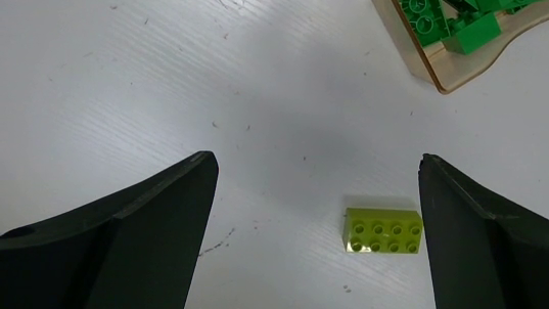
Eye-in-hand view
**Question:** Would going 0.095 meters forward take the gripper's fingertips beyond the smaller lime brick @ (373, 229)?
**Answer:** Yes.

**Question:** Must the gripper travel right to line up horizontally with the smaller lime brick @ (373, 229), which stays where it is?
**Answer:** Yes.

